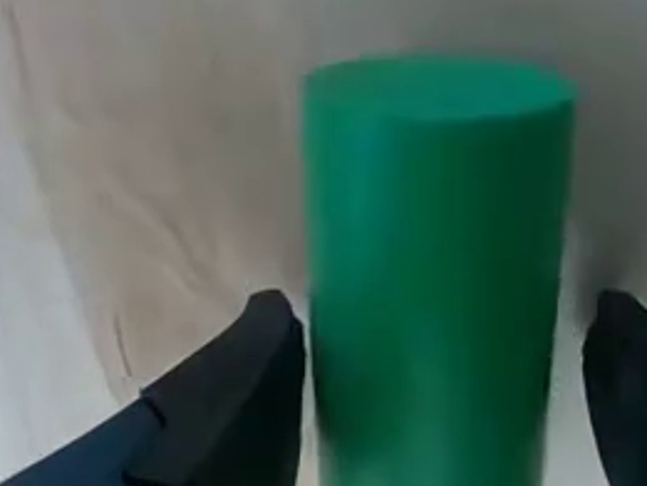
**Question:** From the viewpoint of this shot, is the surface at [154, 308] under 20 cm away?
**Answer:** Yes.

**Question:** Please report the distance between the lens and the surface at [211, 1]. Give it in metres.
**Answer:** 0.099 m.

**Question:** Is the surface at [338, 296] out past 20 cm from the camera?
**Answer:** No.

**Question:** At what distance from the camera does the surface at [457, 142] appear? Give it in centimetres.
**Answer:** 7.7 cm.

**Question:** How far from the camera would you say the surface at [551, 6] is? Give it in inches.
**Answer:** 3.6 in.

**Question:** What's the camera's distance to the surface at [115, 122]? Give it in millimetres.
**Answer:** 108 mm.

